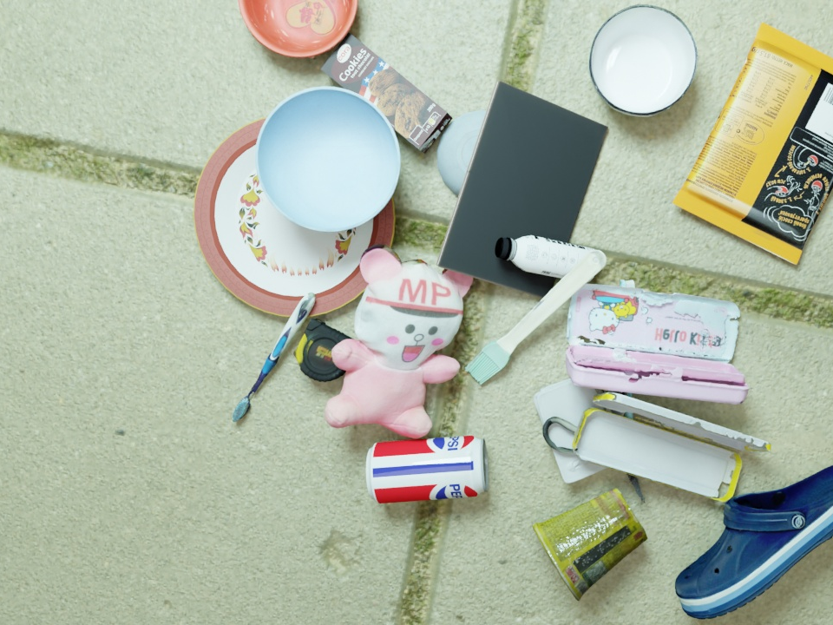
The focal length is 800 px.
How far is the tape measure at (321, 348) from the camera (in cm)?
92.5
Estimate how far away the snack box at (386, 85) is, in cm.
88.6
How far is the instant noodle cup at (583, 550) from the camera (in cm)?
92.1
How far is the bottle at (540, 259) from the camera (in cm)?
88.7
